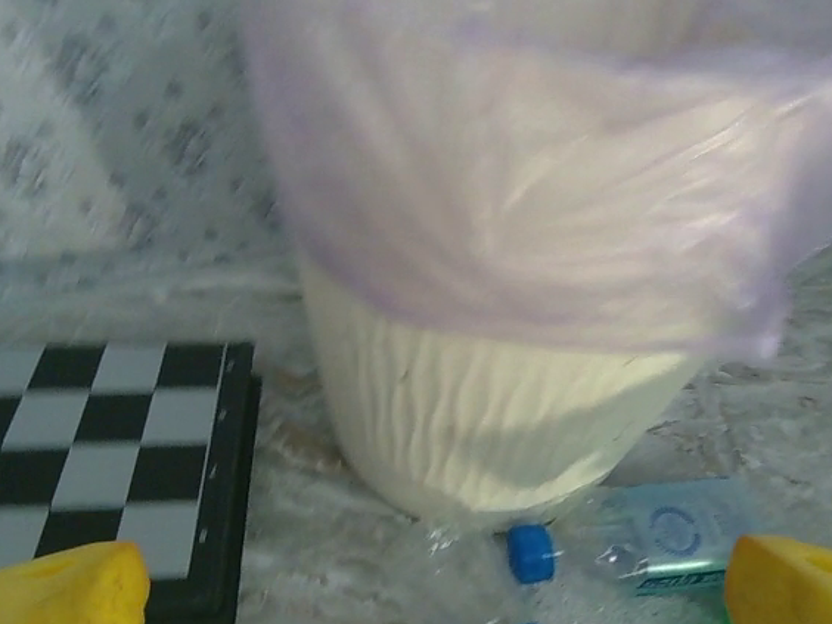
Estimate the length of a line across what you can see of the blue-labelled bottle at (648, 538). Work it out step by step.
True size ≈ 13.9 cm
Endpoints: (508, 550), (755, 530)
Size in pixels = √((755 - 508)² + (550 - 530)²) = 248 px
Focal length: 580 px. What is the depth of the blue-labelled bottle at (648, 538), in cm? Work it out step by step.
Depth = focal length · true size / size in pixels = 580 · 13.9 / 248 = 32.5 cm
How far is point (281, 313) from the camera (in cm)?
47.6
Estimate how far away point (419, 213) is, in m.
0.165
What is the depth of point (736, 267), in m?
0.162
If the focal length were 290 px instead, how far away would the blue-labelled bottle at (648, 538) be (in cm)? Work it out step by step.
Depth = focal length · true size / size in pixels = 290 · 13.9 / 248 = 16.3 cm
